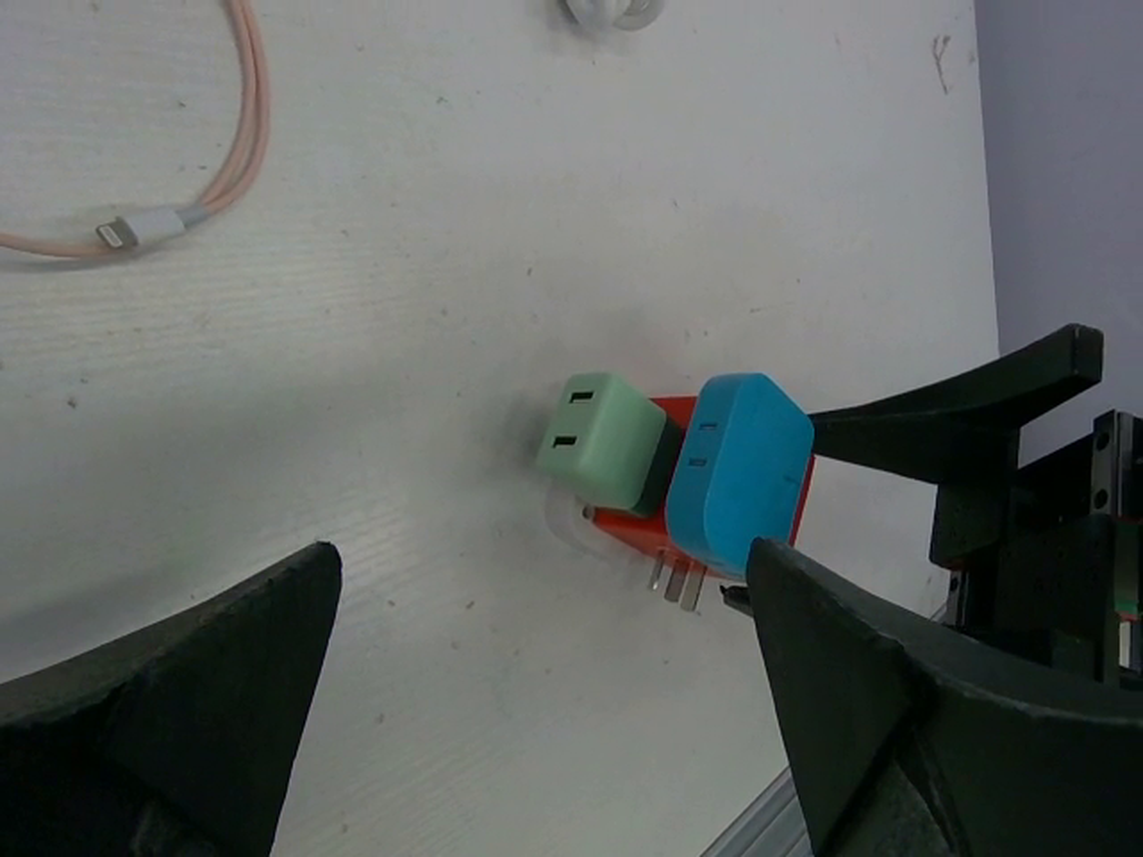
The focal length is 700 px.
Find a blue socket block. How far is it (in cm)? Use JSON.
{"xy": [736, 474], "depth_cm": 22.4}
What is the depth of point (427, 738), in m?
0.255
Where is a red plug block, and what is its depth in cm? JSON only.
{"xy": [625, 527], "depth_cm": 27.5}
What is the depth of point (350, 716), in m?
0.235
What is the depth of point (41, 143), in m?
0.176
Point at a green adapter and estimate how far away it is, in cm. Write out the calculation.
Location: (599, 438)
Endpoints: (587, 506), (634, 388)
Apparent span = √((634 − 587)² + (506 − 388)²) = 127 px
True span ≈ 4.7 cm
Distance = focal length × true span ÷ apparent span = 700 × 4.7 ÷ 127 = 25.9 cm
